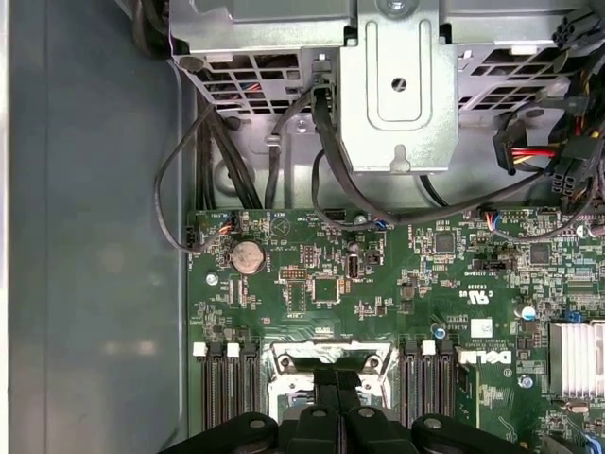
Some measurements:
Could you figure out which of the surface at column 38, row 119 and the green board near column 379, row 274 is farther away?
The green board near column 379, row 274
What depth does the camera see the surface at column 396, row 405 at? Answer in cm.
~23.0 centimeters
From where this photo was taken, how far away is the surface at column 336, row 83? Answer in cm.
~17.2 centimeters
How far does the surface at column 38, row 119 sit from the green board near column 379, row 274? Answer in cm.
~18.7 centimeters
